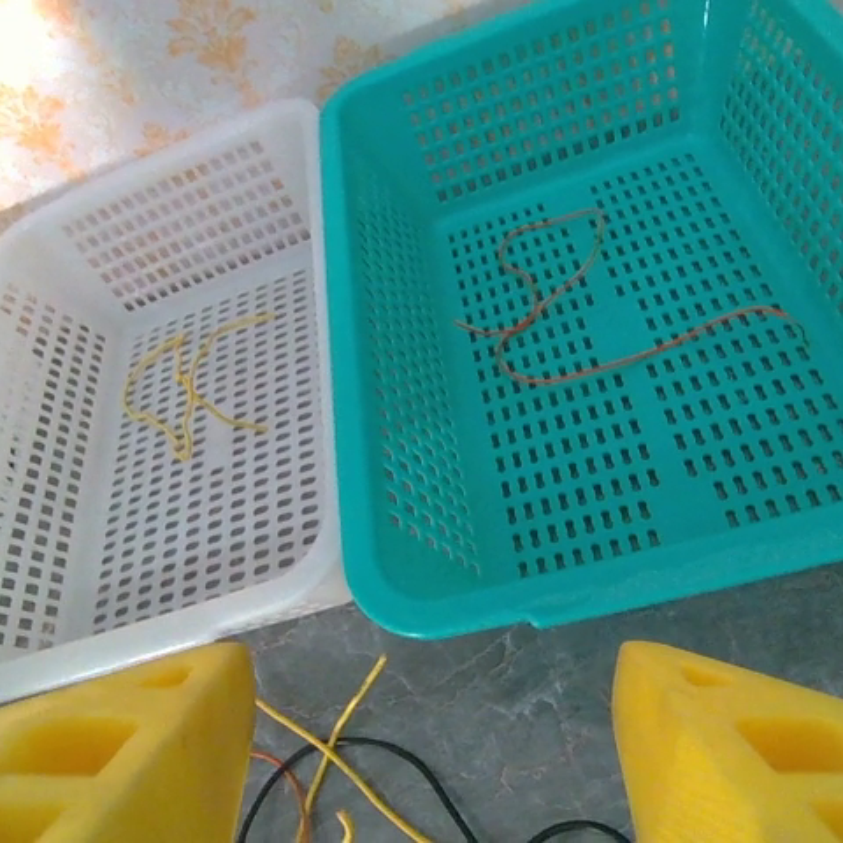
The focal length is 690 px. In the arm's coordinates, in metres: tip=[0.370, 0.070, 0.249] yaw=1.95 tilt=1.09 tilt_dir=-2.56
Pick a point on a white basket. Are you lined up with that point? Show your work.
White basket: pixel (51, 552)
Spot straight below the gripper: (643, 808)
Error right in the picture ≈ -0.325 m
Error up in the picture ≈ 0.143 m
Picture right, in the arm's axes = (cos(yaw), sin(yaw)) = (cos(1.95), sin(1.95)) = (-0.370, 0.929)
Picture up, in the arm's axes = (-sin(yaw), cos(yaw)) = (-0.929, -0.370)
Move = error right · picture right + error up · picture up = -0.325 · (-0.370, 0.929) + 0.143 · (-0.929, -0.370) = (-0.013, -0.355) m
Goal = tip + move = (0.370, 0.070) + (-0.013, -0.355) = (0.357, -0.285) m
Distance to move = √((-0.013)² + (-0.355)²) = 0.355 m
Lined up (within 0.02 m)? 0.355 ≥ 0.02, so no
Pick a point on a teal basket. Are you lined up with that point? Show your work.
Teal basket: pixel (763, 165)
Spot straight below the gripper: (643, 808)
Error right in the picture ≈ 0.123 m
Error up in the picture ≈ 0.308 m
Picture right, in the arm's axes = (cos(yaw), sin(yaw)) = (cos(1.95), sin(1.95)) = (-0.370, 0.929)
Picture up, in the arm's axes = (-sin(yaw), cos(yaw)) = (-0.929, -0.370)
Move = error right · picture right + error up · picture up = 0.123 · (-0.370, 0.929) + 0.308 · (-0.929, -0.370) = (-0.332, 0.000) m
Goal = tip + move = (0.370, 0.070) + (-0.332, 0.000) = (0.038, 0.070) m
Distance to move = √((-0.332)² + 0.000²) = 0.332 m
Lined up (within 0.02 m)? 0.332 ≥ 0.02, so no
